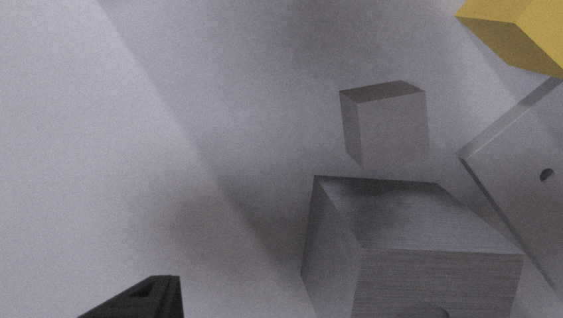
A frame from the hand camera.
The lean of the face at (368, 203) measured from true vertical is 0°.
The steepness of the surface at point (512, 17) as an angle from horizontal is 90°.
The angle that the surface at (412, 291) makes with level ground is 0°.
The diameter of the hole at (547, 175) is 8 mm.
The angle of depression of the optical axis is 71°.
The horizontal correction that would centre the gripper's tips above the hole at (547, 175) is 124 mm.
